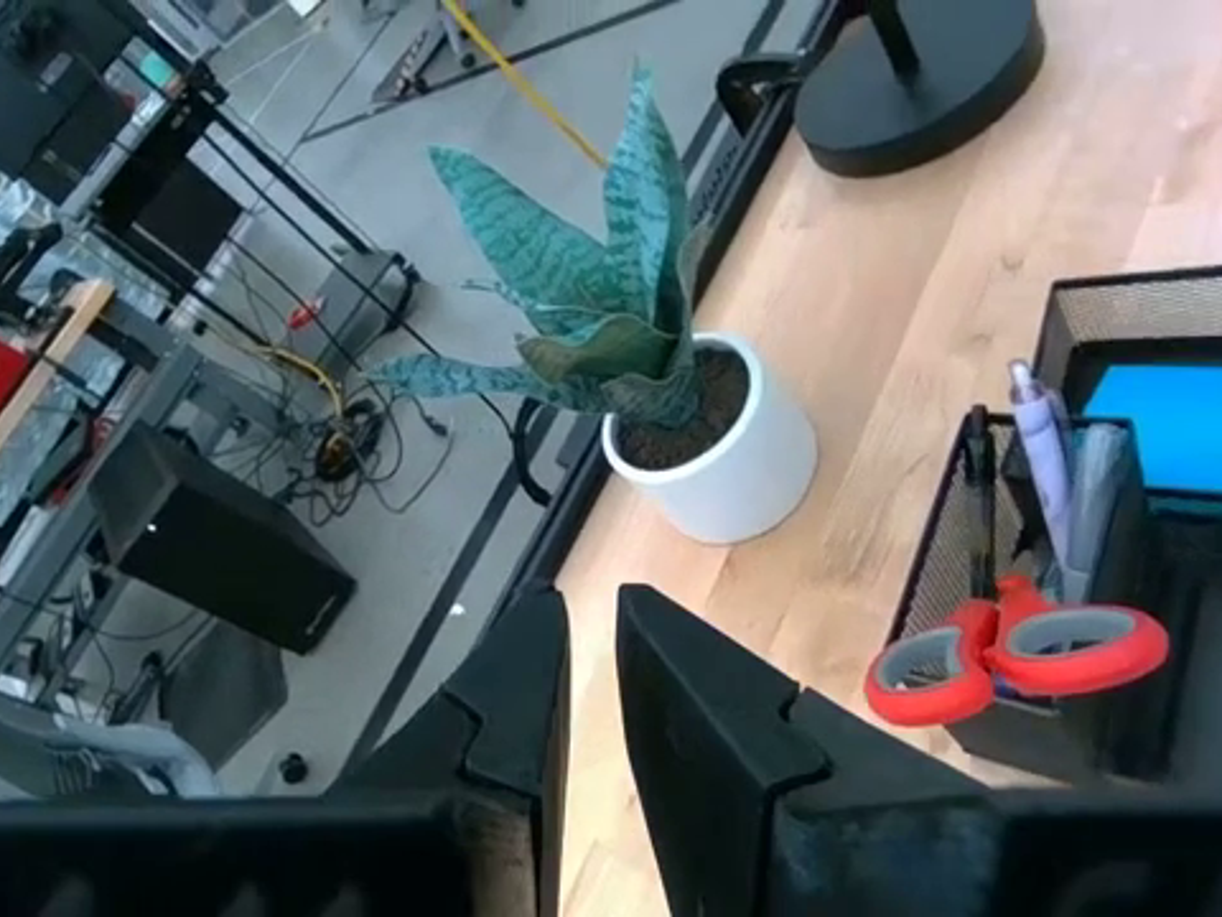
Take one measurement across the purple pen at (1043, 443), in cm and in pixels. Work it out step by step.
Actual size ≈ 5.9 cm
Endpoints: (1020, 359), (1069, 533)
Size in the image = √((1069 − 1020)² + (533 − 359)²) = 181 px
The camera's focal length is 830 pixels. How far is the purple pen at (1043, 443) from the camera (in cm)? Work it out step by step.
Depth = focal length × actual size / size in the image = 830 × 5.9 / 181 = 27.1 cm
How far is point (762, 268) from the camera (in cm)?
57.2
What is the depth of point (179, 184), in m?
2.658
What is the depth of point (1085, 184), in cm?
44.1
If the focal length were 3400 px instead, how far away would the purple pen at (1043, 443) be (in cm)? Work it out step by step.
Depth = focal length × actual size / size in the image = 3400 × 5.9 / 181 = 110.8 cm
